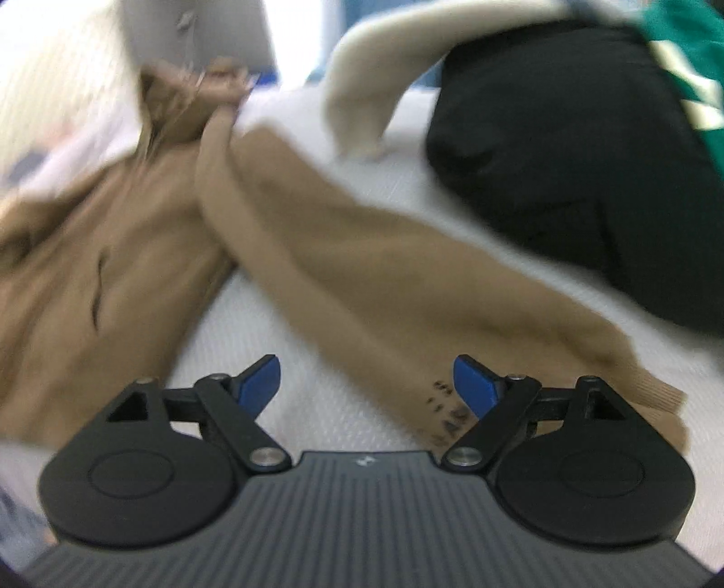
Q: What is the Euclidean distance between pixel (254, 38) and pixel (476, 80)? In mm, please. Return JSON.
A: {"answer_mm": 1459}
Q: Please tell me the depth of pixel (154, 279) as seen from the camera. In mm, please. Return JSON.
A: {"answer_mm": 265}
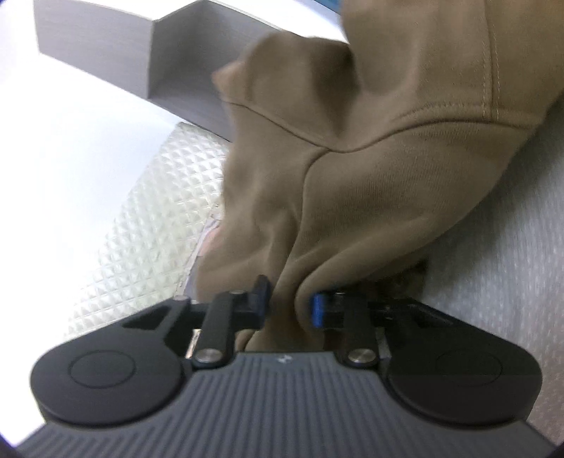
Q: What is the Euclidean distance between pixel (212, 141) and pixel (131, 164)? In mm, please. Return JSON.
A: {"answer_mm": 419}
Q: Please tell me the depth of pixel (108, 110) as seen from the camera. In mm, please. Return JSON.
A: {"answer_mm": 1102}
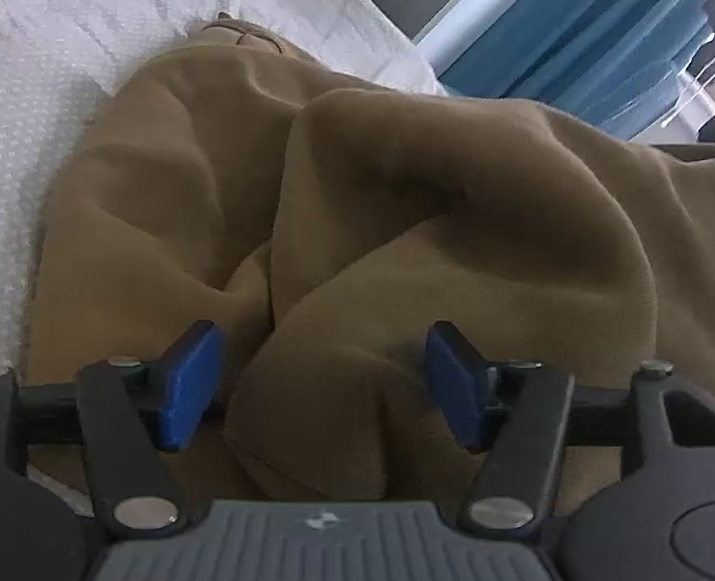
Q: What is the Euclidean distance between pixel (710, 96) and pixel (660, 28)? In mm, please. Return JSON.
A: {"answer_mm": 311}
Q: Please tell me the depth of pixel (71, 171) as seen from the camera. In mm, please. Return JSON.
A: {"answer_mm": 233}
